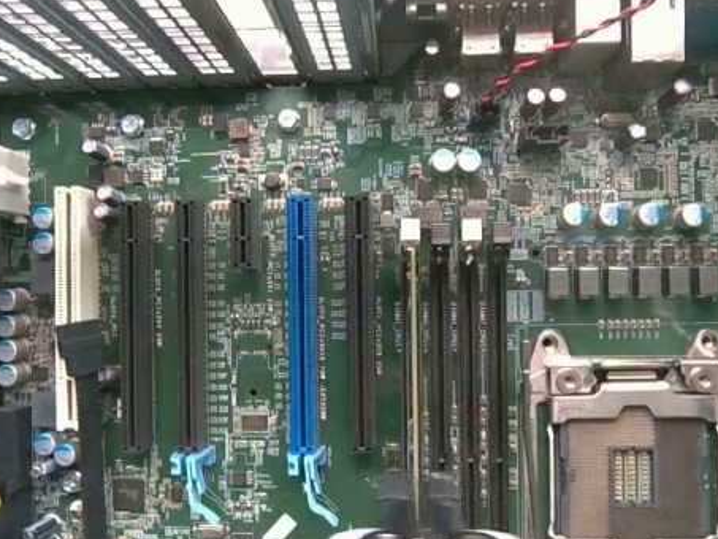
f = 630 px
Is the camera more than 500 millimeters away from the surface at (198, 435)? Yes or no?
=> no
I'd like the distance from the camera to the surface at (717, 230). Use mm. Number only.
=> 218
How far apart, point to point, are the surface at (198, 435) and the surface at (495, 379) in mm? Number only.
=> 107
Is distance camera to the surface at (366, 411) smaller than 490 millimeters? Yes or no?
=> yes
